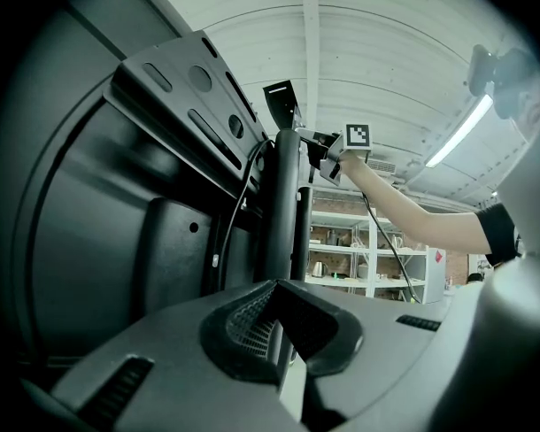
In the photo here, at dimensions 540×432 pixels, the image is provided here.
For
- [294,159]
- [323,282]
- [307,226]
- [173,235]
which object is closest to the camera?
[173,235]

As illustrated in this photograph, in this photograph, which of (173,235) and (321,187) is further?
(321,187)

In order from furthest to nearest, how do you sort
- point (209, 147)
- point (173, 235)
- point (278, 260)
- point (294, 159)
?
point (294, 159)
point (278, 260)
point (173, 235)
point (209, 147)

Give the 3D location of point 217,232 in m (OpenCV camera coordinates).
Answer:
(-0.074, 0.023, 0.181)

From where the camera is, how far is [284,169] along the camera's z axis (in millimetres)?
199

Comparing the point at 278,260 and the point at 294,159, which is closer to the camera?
the point at 278,260

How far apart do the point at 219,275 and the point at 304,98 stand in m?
1.789

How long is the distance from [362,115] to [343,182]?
114.8 cm

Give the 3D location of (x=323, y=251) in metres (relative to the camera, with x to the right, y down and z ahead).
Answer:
(0.905, 0.610, 2.131)

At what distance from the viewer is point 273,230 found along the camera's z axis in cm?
17.3

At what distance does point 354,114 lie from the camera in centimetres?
120.1

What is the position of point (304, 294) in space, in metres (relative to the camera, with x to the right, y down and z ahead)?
(0.023, 0.053, 0.081)

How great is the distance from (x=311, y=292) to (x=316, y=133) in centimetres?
33.1

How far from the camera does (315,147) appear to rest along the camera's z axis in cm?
32.4

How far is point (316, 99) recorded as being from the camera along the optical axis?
1.106 metres

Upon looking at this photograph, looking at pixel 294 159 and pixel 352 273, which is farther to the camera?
pixel 352 273

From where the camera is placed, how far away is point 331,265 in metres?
2.039

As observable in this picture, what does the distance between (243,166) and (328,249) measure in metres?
1.641

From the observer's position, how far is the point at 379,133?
51.33 inches

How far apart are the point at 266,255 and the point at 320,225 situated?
223.1 centimetres

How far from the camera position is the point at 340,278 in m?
1.642

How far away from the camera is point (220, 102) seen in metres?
0.113

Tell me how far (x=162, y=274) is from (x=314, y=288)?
14.8 cm
